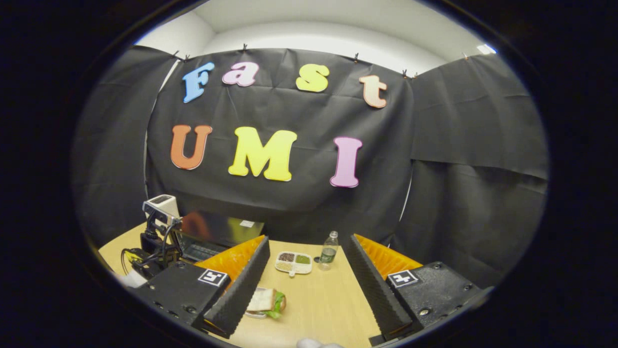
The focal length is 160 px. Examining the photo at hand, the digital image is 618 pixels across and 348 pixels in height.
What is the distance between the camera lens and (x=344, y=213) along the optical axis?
0.874m

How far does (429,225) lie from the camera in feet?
2.176

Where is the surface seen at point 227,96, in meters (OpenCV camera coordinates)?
(-0.484, -0.521, 0.757)

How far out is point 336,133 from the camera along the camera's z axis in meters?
0.836

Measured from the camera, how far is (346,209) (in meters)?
0.874

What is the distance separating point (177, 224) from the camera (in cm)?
41.3

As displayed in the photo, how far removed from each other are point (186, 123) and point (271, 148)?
0.612m

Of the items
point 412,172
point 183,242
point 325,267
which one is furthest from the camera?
point 412,172

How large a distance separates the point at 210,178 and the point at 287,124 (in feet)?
1.826

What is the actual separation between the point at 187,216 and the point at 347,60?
52.37 inches

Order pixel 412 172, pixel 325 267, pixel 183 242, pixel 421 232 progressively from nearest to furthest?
pixel 183 242 < pixel 325 267 < pixel 421 232 < pixel 412 172

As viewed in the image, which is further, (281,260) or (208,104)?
(208,104)

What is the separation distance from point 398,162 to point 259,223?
859 mm

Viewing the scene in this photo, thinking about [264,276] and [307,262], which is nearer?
[264,276]

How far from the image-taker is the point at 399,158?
0.875m

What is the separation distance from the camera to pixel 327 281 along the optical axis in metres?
0.502

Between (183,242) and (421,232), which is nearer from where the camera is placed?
(183,242)

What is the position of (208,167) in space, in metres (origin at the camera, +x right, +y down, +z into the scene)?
(-0.570, -0.041, 0.787)

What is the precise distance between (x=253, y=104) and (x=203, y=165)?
48.5 centimetres

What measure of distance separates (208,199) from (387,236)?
1.166m

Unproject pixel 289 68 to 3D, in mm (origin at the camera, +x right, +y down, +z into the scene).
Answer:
(-116, -722, 773)

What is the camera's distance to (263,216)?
832mm

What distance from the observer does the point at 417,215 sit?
77.2cm
